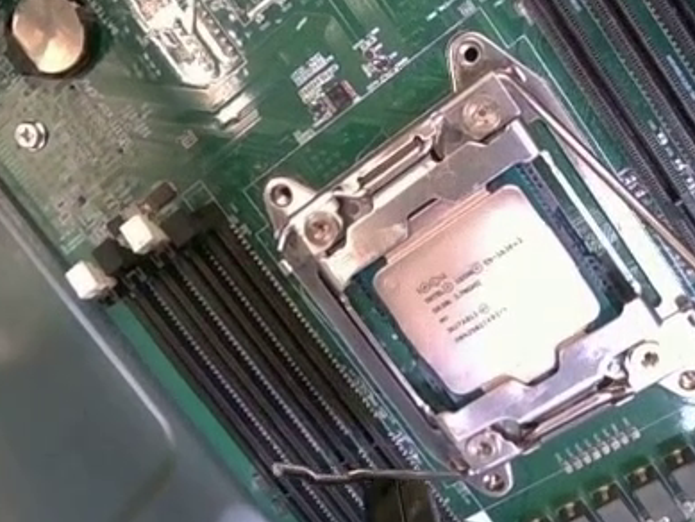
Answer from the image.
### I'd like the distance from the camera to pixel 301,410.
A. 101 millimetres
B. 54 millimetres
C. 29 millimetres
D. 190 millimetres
D.

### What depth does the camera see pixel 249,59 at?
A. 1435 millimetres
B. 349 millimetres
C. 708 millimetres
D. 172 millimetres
D.

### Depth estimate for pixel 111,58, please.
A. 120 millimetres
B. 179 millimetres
B.

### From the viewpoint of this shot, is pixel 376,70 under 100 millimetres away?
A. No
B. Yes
A.

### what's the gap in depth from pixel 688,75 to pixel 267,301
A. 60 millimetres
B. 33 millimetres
B.

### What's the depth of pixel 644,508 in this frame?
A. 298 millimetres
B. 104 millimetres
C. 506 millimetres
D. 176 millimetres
D.

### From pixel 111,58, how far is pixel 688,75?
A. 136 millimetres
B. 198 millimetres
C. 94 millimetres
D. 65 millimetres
A.

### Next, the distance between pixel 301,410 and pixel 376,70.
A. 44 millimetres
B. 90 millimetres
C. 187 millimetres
B.

